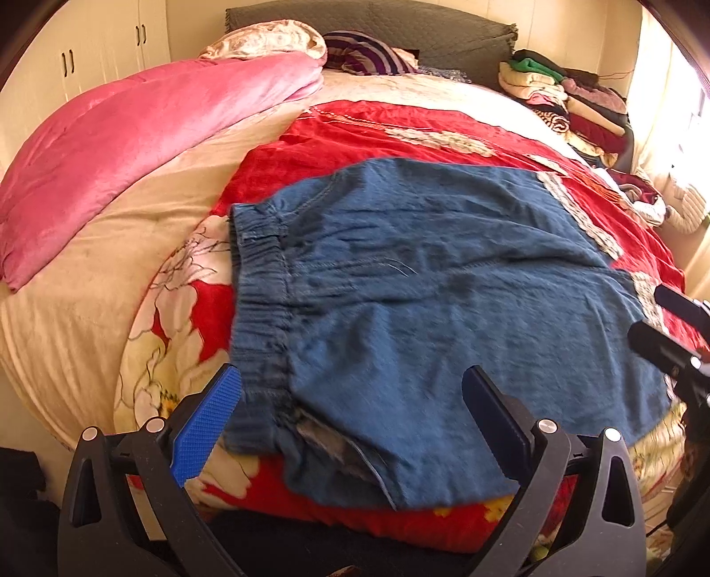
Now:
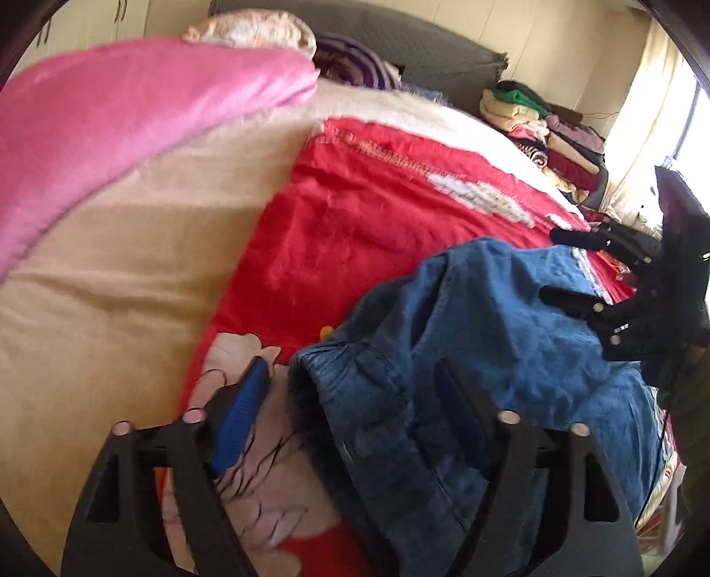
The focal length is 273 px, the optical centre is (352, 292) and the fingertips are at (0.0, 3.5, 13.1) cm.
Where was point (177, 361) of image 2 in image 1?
[187, 232]
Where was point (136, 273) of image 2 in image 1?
[173, 201]
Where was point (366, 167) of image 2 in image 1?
[328, 129]
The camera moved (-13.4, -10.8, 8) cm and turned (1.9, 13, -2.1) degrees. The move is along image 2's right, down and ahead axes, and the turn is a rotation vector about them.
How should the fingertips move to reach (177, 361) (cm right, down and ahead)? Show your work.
In image 1: (187, 232)
Lens distortion: too large to triangulate
Estimated depth ≈ 13.2 cm
Right of the camera ≈ -10.3 cm
Down from the camera ≈ 4.0 cm
Offset = (right, down, depth) − fingertips = (-10.3, 4.0, 13.2) − (0.0, 3.5, 13.1) = (-10.3, 0.5, 0.1) cm
Would closing now pinch that exact spot? no
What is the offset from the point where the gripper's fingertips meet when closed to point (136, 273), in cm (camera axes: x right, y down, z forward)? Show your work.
In image 1: (173, 201)
Lens distortion: too large to triangulate
Estimated depth ≈ 15.5 cm
Right of the camera ≈ -16.0 cm
Down from the camera ≈ -1.4 cm
Offset = (right, down, depth) − fingertips = (-16.0, -1.4, 15.5) − (0.0, 3.5, 13.1) = (-16.0, -4.9, 2.4) cm
Would closing now pinch that exact spot? no
